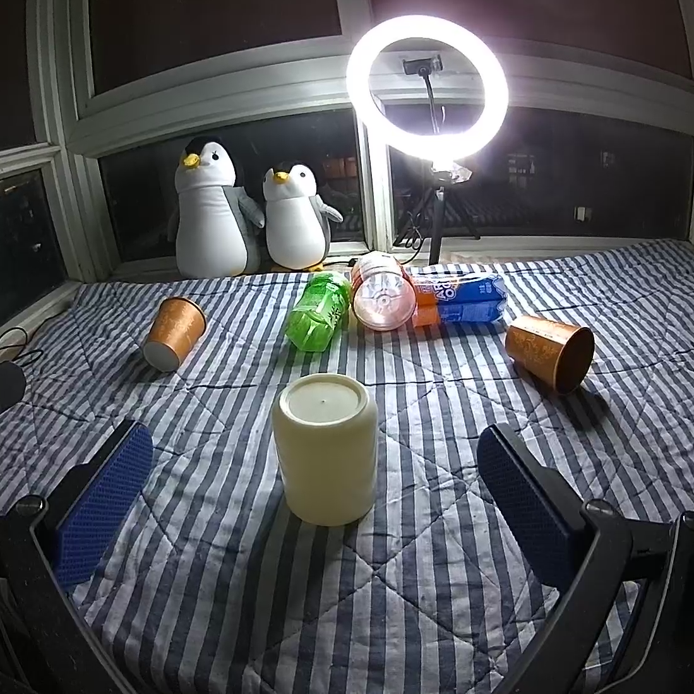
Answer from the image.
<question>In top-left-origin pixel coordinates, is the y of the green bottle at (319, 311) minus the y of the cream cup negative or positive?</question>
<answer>negative</answer>
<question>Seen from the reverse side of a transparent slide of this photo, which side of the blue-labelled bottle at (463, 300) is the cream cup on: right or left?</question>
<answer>right</answer>
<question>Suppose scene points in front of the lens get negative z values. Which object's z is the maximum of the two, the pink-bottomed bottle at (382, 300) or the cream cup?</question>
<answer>the cream cup</answer>
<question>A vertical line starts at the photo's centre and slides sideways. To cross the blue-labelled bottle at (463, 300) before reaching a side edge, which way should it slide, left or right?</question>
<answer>right</answer>
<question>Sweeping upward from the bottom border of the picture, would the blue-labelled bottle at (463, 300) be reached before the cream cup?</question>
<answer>no</answer>
